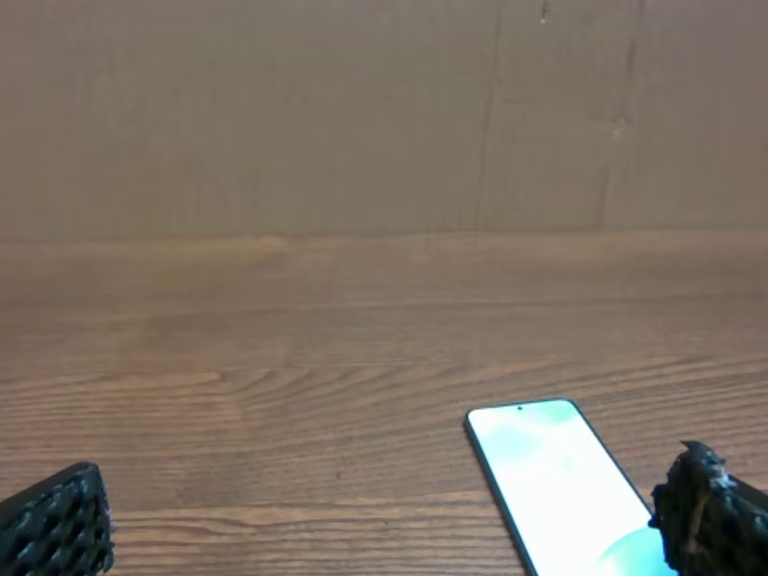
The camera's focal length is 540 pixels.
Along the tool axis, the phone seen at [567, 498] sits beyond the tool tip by 139 mm.
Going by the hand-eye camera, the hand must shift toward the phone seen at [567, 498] down.
